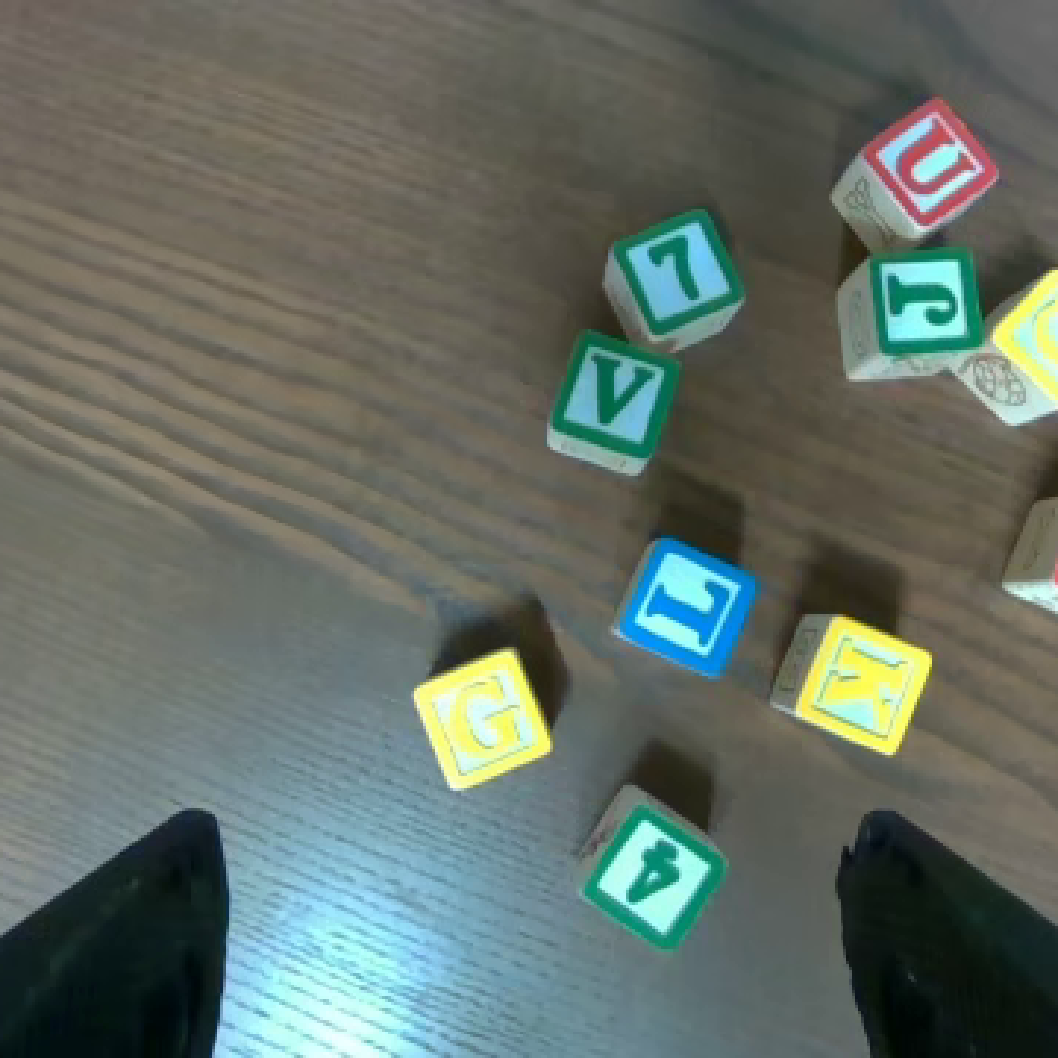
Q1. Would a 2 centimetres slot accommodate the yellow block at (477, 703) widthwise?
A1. no

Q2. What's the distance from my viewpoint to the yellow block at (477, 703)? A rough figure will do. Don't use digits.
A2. twenty-six centimetres

